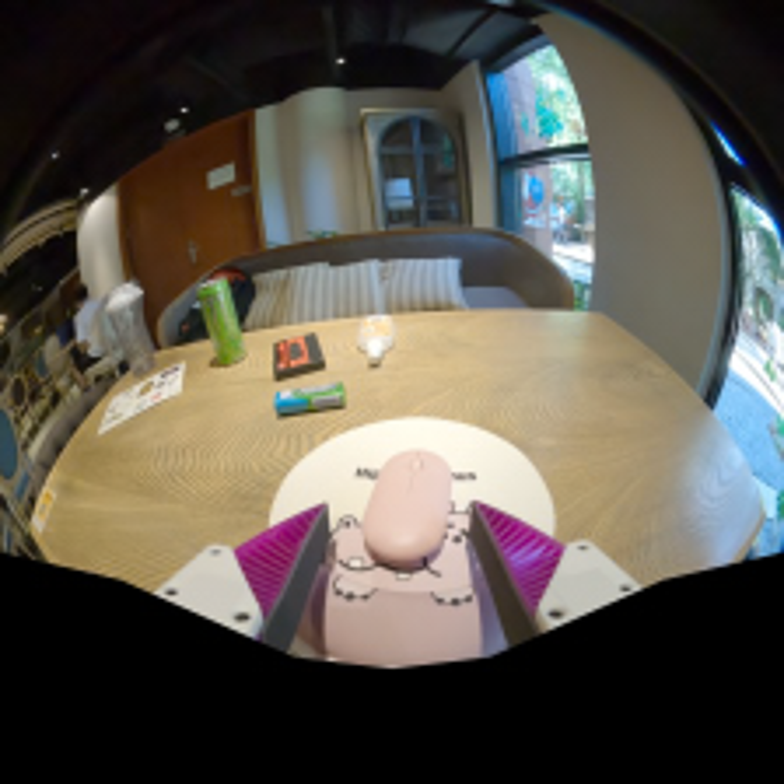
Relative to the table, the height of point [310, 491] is 0.000 meters.
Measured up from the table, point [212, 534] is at 0.000 meters.
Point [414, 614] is 0.016 meters above the table.
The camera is 0.208 meters above the table.
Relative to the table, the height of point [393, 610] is 0.016 meters.
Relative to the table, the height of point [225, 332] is 0.061 meters.
